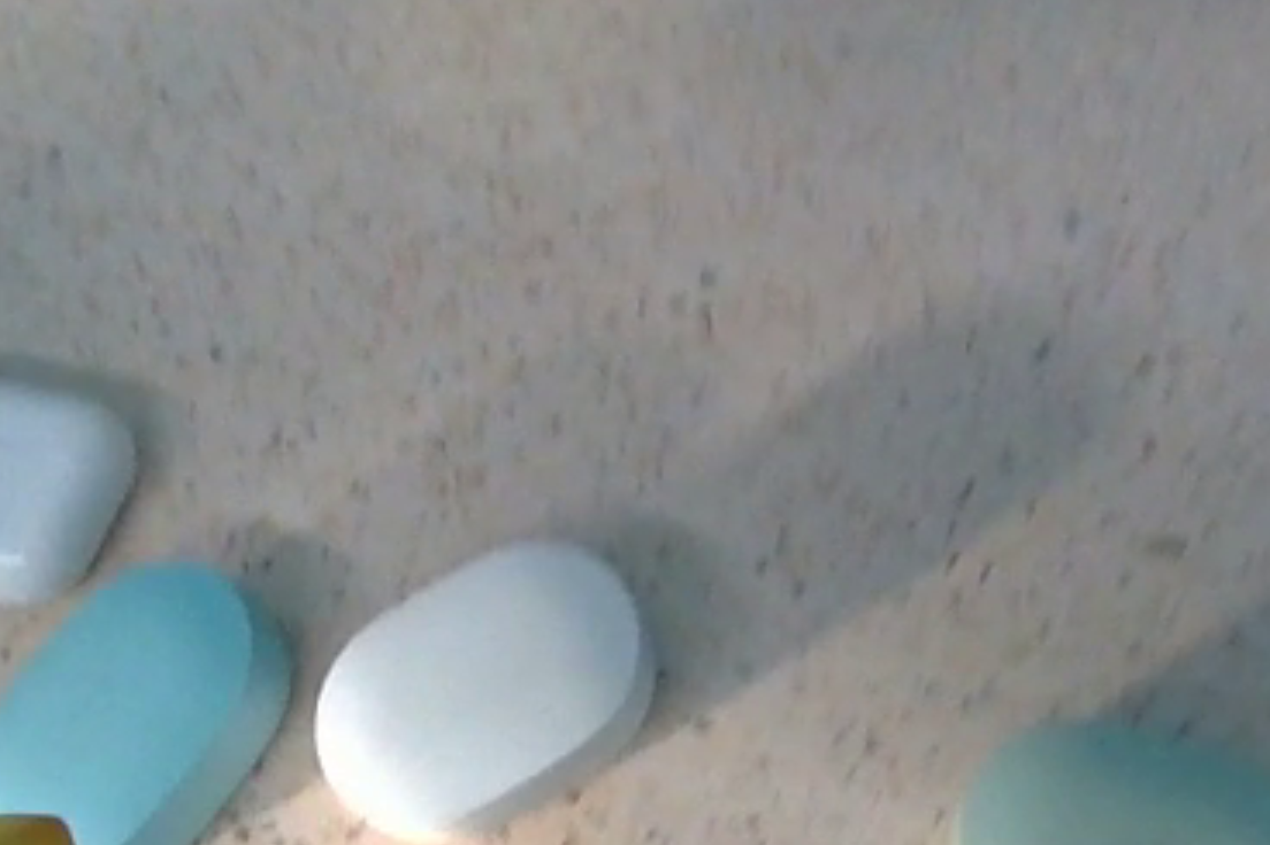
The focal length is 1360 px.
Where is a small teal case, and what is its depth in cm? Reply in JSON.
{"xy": [129, 729], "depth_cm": 23.0}
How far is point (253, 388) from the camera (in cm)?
29.2
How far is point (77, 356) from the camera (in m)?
0.302
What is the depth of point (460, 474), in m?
0.277
